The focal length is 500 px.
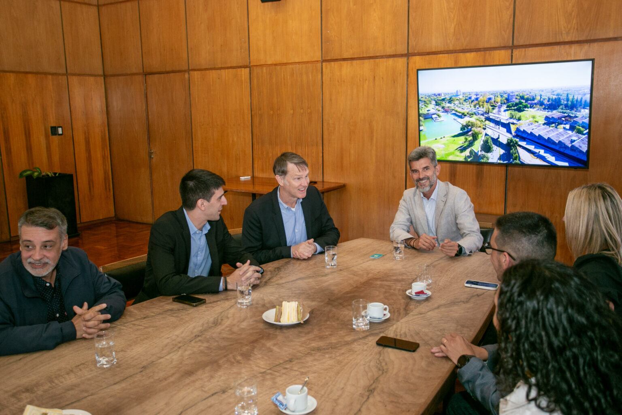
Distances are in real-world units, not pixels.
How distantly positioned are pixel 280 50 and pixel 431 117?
2.41 metres

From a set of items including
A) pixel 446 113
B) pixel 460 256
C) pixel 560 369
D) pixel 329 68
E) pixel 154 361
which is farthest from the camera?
pixel 329 68

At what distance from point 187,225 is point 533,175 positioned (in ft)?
12.2

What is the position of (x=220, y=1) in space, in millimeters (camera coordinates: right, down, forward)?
(-1302, -2969, 7223)

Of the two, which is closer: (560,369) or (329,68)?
(560,369)

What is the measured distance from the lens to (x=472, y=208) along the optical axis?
373cm

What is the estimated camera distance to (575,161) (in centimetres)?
475

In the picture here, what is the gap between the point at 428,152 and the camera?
380 cm

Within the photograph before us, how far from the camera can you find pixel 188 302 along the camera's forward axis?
8.31ft

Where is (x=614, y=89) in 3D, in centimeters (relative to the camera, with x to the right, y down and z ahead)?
(283, -110, 466)

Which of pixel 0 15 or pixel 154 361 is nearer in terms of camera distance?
pixel 154 361

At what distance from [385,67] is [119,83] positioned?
496 centimetres

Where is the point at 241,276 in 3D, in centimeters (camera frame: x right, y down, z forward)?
(-37, 37, 267)

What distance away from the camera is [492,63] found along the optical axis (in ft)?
17.1

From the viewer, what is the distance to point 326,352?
6.50 feet

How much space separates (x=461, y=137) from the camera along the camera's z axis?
5359 mm

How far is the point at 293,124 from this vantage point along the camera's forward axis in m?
6.81

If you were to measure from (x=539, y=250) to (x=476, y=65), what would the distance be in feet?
11.4

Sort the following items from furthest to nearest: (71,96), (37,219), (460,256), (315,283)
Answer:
(71,96) > (460,256) > (315,283) > (37,219)

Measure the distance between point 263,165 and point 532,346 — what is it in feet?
19.9

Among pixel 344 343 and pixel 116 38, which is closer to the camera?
pixel 344 343

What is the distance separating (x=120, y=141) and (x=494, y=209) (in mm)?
6370

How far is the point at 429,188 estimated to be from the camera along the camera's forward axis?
3840 millimetres
